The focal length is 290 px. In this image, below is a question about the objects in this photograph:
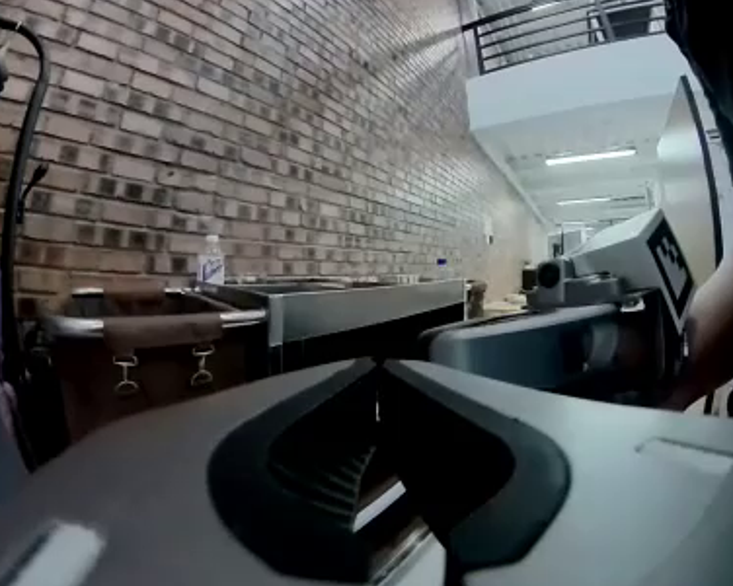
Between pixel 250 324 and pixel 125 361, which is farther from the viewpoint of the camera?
pixel 250 324

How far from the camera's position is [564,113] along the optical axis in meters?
2.074

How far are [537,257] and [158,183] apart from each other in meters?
5.979

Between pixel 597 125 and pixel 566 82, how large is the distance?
2.212ft

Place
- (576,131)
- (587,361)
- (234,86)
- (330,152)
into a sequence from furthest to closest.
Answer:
1. (576,131)
2. (330,152)
3. (234,86)
4. (587,361)

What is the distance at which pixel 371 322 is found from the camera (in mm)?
637

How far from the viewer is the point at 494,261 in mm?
3308

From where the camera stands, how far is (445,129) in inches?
81.62

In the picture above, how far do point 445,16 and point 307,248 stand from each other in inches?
118.98

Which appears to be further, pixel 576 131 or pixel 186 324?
pixel 576 131

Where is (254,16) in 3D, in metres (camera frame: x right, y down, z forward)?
(-0.434, -0.985, 0.737)

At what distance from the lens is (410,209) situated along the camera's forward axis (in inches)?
66.49

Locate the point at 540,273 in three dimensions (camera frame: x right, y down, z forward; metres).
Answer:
(0.128, -0.010, 0.199)

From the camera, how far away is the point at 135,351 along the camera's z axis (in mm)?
322

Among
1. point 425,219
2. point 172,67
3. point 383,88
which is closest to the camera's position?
point 172,67

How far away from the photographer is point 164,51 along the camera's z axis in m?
0.563

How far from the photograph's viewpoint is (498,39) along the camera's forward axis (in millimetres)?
2350

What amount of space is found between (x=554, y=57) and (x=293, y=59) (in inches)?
104.80

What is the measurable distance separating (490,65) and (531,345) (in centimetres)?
378.1

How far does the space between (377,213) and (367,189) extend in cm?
13.5

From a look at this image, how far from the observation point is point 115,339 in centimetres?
30.1

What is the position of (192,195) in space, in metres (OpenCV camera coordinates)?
(-0.501, -0.256, 0.735)
